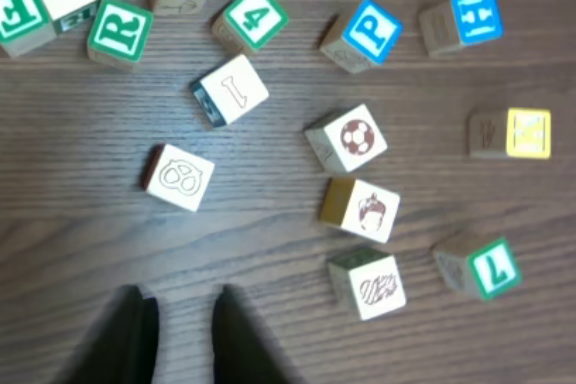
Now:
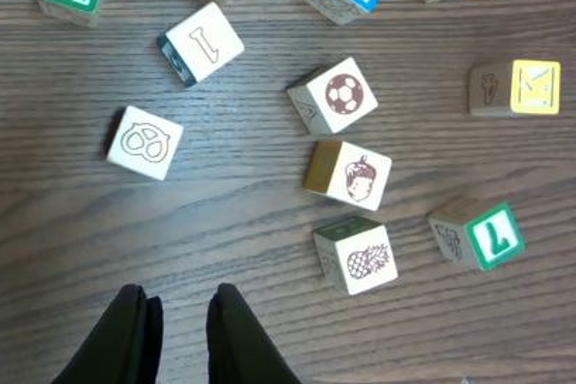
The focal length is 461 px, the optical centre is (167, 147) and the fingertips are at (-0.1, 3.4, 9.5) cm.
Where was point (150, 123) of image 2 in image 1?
[185, 160]
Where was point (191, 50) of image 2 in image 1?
[222, 95]
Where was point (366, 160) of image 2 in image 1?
[376, 196]
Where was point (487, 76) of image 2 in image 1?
[485, 123]
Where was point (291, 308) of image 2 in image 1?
[307, 332]
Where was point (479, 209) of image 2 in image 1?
[479, 243]
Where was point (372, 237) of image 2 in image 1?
[381, 267]
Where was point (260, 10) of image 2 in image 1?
[281, 59]
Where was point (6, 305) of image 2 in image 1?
[47, 323]
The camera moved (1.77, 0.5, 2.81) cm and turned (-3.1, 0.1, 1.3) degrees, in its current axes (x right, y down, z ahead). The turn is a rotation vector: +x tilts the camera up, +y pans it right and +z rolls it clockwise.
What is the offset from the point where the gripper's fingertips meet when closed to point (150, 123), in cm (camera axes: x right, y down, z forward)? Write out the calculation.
Match in image 1: (185, 160)
Lens distortion: small
Without the rotation = (185, 160) rotated by (3.1, -0.1, -1.3) degrees = (184, 135)
Shift in x = 184 - 150 = 34 px
Pixels from centre = 184 - 167 = 17 px
Depth = (focal length * move right - pixels from centre * move ahead) / shift = (461 * 1.77 - 17 * 2.81) / 34 = (815.97 - 47.77) / 34 = 768.2 / 34 = 22.6 cm
Right of the camera = (x - centre x) * depth / focal length = (150 - 167) * 22.6 / 461 = -0.8 cm
Down from the camera = (y - centre y) * depth / focal length = (123 - 147) * 22.6 / 461 = -1.2 cm
Offset = (right, down, depth) - fingertips = (-0.8, -1.2, 22.6) - (-0.1, 3.4, 9.5) = (-0.7, -4.6, 13.1) cm
Would closing now pinch that exact spot? no
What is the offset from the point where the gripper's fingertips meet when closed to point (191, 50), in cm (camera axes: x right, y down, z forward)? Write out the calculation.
Match in image 1: (222, 95)
Lens distortion: small
Without the rotation = (222, 95) rotated by (3.1, -0.1, -1.3) degrees = (220, 68)
Shift in x = 220 - 191 = 29 px
Pixels from centre = 220 - 167 = 53 px
Depth = (focal length * move right - pixels from centre * move ahead) / shift = (461 * 1.77 - 53 * 2.81) / 29 = (815.97 - 148.93) / 29 = 667.04 / 29 = 23.0 cm
Right of the camera = (x - centre x) * depth / focal length = (191 - 167) * 23.0 / 461 = 1.2 cm
Down from the camera = (y - centre y) * depth / focal length = (50 - 147) * 23.0 / 461 = -4.8 cm
Offset = (right, down, depth) - fingertips = (1.2, -4.8, 23.0) - (-0.1, 3.4, 9.5) = (1.3, -8.2, 13.5) cm
Would closing now pinch that exact spot? no
